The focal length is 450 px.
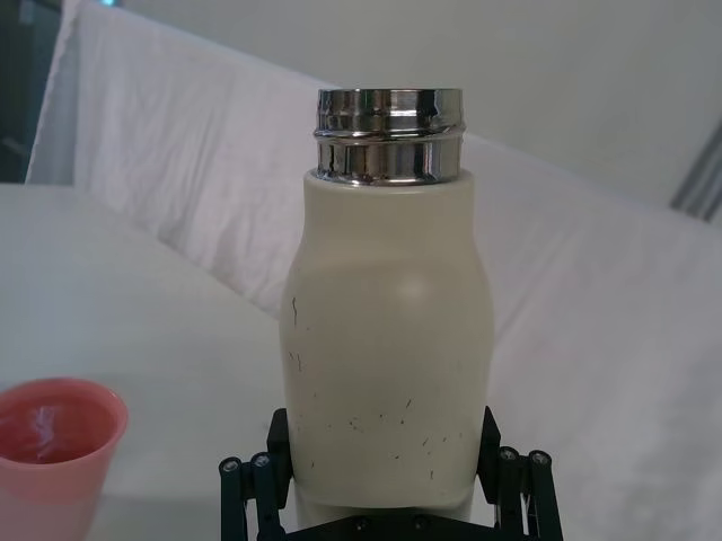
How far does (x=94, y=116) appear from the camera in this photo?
83.1 centimetres

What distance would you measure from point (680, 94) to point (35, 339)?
0.821 m

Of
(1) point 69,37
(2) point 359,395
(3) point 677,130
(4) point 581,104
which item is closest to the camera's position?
(2) point 359,395

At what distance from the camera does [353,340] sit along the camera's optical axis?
115mm

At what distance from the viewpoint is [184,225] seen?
751 mm

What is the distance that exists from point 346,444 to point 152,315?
0.445 meters

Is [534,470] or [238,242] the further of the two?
[238,242]

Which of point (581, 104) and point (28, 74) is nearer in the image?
point (581, 104)

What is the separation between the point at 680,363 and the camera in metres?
0.439

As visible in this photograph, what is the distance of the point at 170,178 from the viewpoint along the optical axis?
2.473 feet

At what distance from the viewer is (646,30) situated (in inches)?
24.09

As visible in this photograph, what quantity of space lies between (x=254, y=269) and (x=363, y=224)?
60.6 centimetres

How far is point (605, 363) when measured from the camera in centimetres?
46.9

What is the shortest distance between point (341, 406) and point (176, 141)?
0.736 metres

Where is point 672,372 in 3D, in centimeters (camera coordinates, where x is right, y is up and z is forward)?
(31.1, -9.6, 44.3)

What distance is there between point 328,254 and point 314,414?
0.163 ft

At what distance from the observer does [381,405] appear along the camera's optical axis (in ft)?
0.397

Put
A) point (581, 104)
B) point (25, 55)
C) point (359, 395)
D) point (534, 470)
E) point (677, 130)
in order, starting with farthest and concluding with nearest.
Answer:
point (25, 55) → point (581, 104) → point (677, 130) → point (534, 470) → point (359, 395)

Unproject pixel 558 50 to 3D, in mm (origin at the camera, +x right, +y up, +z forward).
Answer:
(293, 343, 663)

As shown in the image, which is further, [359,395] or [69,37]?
[69,37]

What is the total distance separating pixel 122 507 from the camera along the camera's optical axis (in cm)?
28.8

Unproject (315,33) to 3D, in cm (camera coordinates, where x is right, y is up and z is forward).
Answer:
(-9.4, 47.1, 85.0)

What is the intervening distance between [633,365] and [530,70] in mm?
472
